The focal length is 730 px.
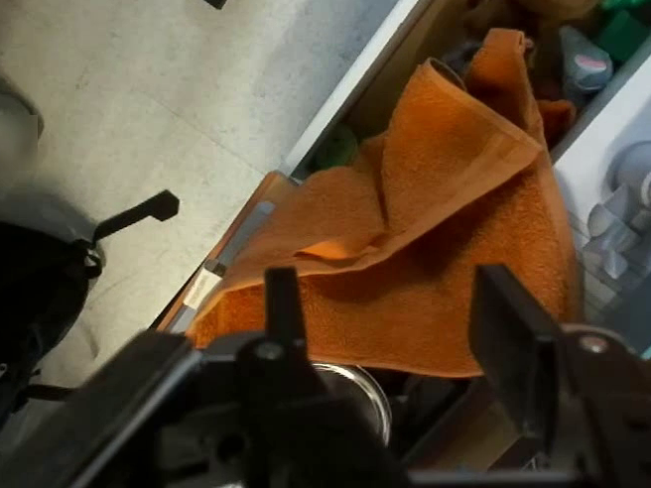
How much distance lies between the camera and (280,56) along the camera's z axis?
43.83 inches

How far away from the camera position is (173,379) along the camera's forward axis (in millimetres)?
113

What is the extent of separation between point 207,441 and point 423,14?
0.505 m

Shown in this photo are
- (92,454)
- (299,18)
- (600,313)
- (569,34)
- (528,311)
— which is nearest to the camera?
(92,454)

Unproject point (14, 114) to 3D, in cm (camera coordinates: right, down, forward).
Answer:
(-52.5, -21.9, 119.7)

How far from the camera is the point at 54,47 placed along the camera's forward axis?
3.941 feet

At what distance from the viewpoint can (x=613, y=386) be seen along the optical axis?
4.81 inches

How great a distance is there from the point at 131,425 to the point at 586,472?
6.6cm

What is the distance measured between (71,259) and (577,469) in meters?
1.143

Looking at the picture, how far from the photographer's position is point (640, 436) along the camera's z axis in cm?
10.3

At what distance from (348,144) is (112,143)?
2.377ft

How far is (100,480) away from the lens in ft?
0.306

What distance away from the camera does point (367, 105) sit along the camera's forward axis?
1.994ft

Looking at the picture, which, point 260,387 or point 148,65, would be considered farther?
point 148,65

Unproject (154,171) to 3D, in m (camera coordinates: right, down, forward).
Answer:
(-0.288, -0.123, 1.204)

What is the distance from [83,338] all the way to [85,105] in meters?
0.410

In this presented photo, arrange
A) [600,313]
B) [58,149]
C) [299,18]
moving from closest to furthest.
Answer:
[600,313], [299,18], [58,149]

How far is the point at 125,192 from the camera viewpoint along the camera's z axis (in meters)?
1.223

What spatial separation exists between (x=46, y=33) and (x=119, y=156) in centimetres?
24.0

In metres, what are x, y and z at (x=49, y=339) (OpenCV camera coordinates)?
(-0.440, 0.152, 1.132)

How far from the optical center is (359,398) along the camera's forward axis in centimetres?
51.3

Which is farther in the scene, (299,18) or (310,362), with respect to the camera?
(299,18)

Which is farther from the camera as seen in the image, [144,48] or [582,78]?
[144,48]
